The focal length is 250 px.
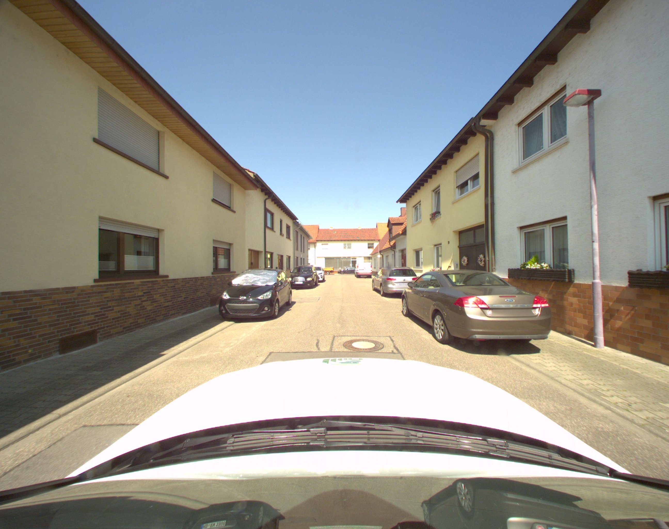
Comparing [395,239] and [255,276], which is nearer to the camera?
[255,276]

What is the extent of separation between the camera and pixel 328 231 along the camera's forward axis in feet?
172

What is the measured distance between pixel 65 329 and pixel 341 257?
147 ft

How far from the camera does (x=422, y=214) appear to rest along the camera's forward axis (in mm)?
14733

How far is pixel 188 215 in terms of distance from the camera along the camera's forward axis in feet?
26.6

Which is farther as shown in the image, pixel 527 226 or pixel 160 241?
pixel 160 241

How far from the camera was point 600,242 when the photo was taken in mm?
4639

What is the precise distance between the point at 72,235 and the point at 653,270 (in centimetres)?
973

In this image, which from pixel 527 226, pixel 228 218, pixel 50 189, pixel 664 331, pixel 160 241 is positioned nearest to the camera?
pixel 664 331

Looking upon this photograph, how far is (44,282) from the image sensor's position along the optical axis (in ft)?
13.7

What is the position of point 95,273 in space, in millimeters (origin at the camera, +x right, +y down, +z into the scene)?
(-4897, 202, 5039)

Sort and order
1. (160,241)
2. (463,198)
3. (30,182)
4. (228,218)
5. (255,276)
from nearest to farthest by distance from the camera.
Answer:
(30,182) → (160,241) → (255,276) → (463,198) → (228,218)

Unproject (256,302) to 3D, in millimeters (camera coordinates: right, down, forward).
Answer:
(-2374, 1111, 7167)

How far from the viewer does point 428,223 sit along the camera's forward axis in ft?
45.2

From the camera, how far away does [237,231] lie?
39.5 ft

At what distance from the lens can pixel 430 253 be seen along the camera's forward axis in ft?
44.7

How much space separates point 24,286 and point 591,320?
31.3 ft

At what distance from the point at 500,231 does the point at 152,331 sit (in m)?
9.92

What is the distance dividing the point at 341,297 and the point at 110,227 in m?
8.68

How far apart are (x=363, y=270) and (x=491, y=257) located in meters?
22.3

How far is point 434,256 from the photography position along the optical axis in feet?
43.7

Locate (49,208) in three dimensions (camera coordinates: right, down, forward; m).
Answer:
(-4.90, -0.91, 4.24)

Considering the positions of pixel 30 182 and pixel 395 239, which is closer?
pixel 30 182
